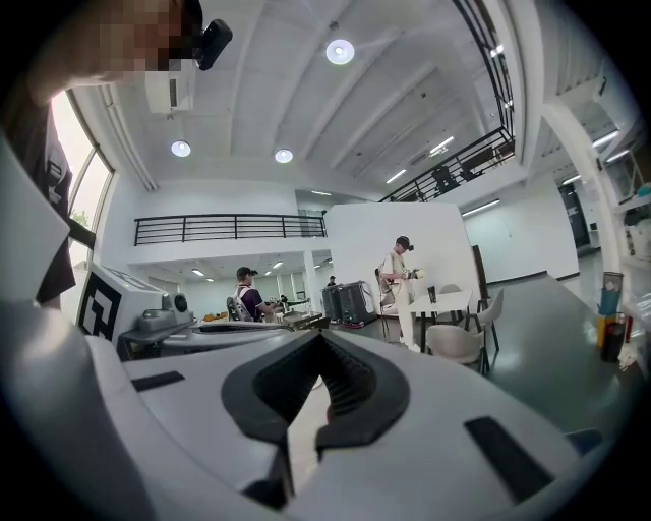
more remote of the spot at pixel (x=217, y=255) and the spot at pixel (x=273, y=263)	spot at pixel (x=273, y=263)
deeper object, the spot at pixel (x=332, y=171) vs the spot at pixel (x=437, y=182)	spot at pixel (x=332, y=171)
estimated 3D distance, the spot at pixel (x=332, y=171) to the spot at pixel (x=186, y=226) (meters)	6.0
estimated depth of the spot at pixel (x=421, y=139) (meters)	4.8
the spot at pixel (x=186, y=226) z-depth (meters)	3.6
